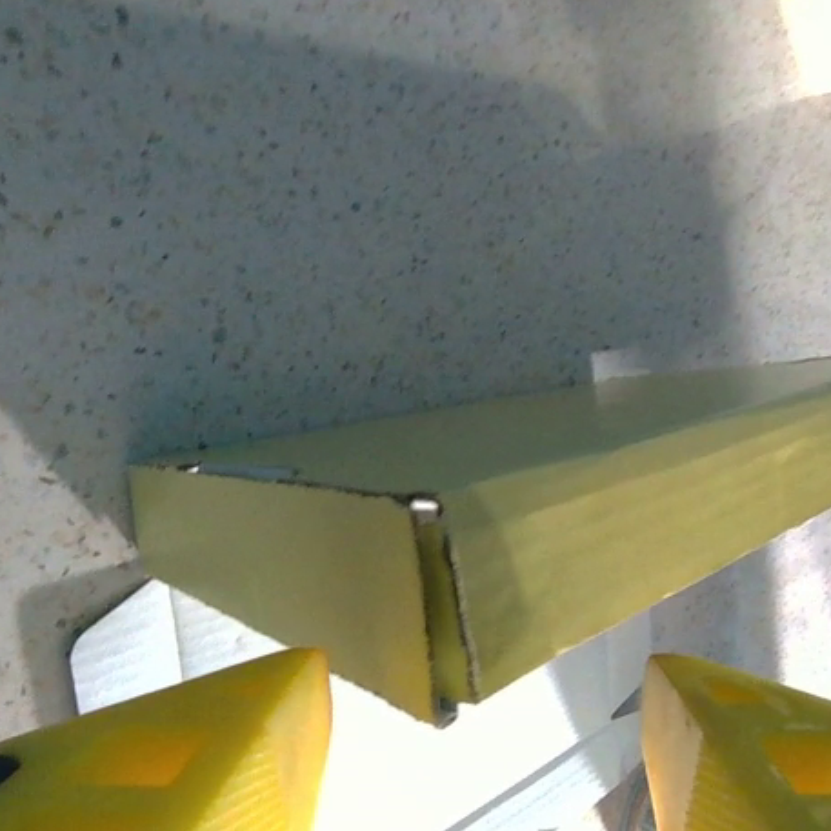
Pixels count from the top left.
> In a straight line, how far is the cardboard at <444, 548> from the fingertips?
It measures 1.9 centimeters.
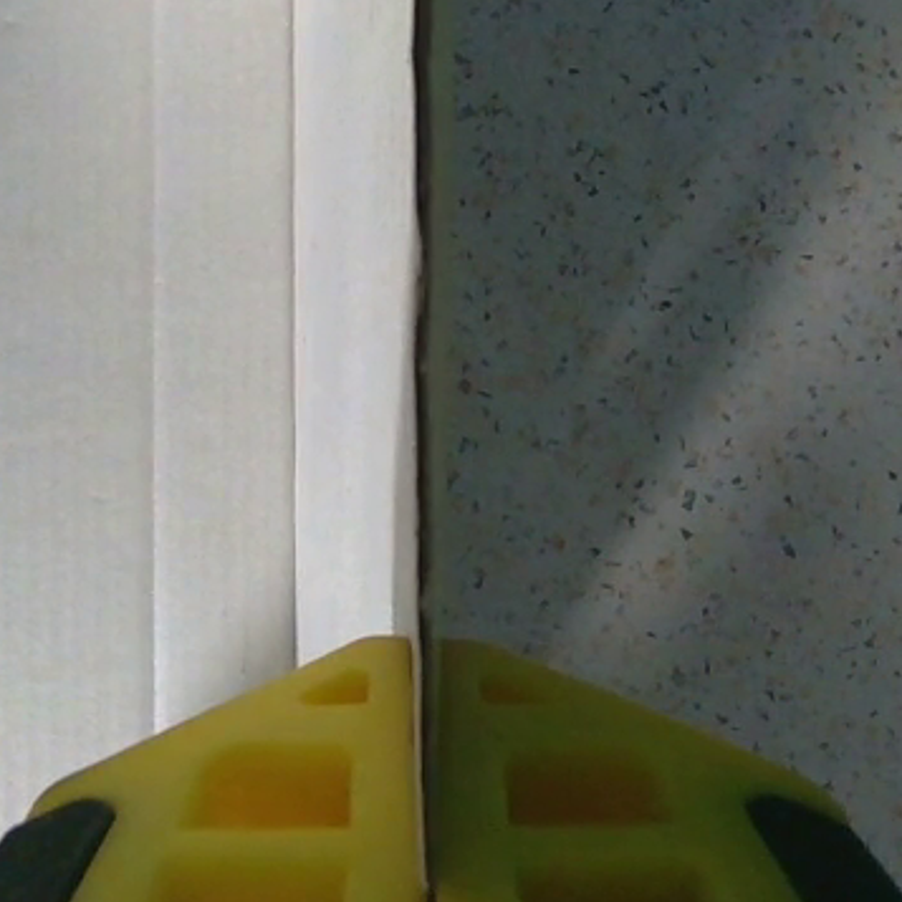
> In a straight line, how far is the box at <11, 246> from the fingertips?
It measures 14.3 centimeters.
